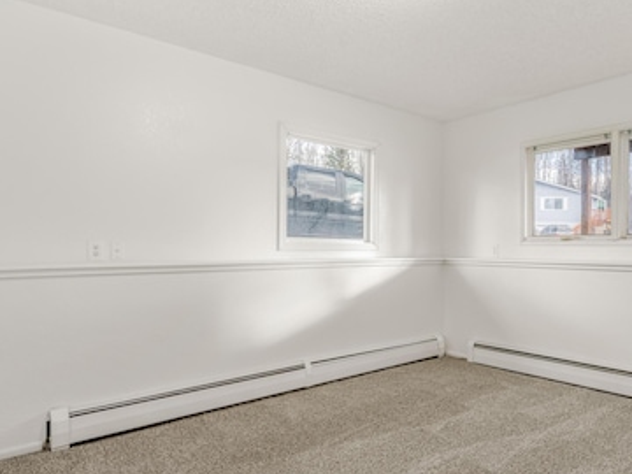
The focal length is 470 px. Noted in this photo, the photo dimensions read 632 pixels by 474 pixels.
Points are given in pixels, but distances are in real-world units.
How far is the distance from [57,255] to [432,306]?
3.08m

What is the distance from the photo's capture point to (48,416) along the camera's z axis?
2838mm

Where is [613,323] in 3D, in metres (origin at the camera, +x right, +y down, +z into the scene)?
(2.23, 0.65, 3.14)

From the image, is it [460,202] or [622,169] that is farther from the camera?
[460,202]

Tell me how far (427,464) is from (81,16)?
10.1 ft

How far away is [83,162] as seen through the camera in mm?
3004

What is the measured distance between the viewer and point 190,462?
8.21 ft

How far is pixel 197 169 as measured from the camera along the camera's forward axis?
3380mm

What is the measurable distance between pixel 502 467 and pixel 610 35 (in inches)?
101

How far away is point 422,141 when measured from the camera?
4.57 metres

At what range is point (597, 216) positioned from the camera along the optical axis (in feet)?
11.2

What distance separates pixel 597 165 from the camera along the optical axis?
3.42 m

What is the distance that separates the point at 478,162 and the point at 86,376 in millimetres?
3505

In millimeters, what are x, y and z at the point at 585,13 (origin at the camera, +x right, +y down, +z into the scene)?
(1507, -1253, 2379)

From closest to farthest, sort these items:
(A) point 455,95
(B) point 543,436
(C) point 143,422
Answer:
(B) point 543,436, (C) point 143,422, (A) point 455,95

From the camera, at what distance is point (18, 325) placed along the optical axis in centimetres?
280

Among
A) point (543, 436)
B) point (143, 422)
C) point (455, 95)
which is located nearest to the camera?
point (543, 436)

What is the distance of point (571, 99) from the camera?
3534mm

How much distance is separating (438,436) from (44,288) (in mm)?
2290

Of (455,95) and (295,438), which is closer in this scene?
(295,438)

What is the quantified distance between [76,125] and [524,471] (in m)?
3.03

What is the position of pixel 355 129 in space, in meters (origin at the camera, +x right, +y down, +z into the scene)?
(0.39, -0.94, 4.12)
